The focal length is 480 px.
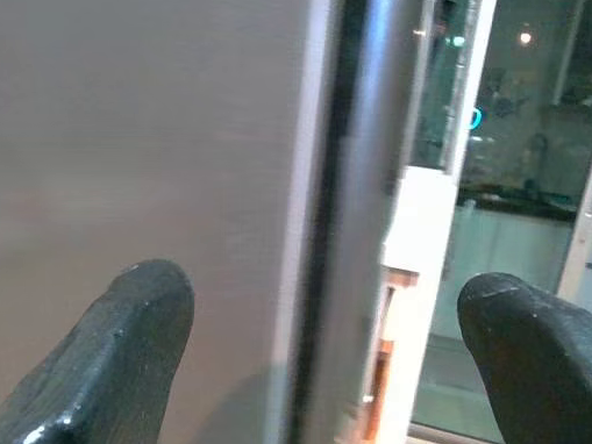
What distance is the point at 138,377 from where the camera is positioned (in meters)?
0.070

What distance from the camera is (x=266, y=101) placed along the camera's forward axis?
0.709 ft

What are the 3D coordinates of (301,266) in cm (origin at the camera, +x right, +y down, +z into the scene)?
(0.3, 2.2, 23.2)

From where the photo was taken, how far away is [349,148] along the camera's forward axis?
219 mm

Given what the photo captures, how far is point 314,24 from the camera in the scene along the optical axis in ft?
0.672

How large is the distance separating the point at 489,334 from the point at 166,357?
60 millimetres

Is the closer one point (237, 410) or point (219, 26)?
point (219, 26)

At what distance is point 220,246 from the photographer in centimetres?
24.1

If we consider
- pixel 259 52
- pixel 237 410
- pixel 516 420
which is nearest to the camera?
pixel 516 420

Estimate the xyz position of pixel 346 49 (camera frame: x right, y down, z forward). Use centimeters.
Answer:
(2.2, -7.5, 20.9)

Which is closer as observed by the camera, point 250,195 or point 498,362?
point 498,362

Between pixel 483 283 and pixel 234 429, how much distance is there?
21.6 centimetres

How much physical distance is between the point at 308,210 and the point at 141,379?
159mm

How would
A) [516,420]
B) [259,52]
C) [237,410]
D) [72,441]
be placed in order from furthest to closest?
1. [237,410]
2. [259,52]
3. [516,420]
4. [72,441]

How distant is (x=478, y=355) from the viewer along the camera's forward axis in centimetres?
9.2

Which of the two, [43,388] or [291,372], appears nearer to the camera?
[43,388]

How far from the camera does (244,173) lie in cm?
22.7

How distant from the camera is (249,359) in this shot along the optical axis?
0.832ft

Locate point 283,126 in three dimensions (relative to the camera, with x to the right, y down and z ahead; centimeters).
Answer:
(-0.6, -4.3, 21.7)

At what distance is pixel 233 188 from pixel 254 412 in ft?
0.416

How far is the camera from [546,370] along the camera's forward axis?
0.070 metres

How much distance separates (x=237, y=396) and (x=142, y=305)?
0.672ft

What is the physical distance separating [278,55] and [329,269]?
0.101 metres
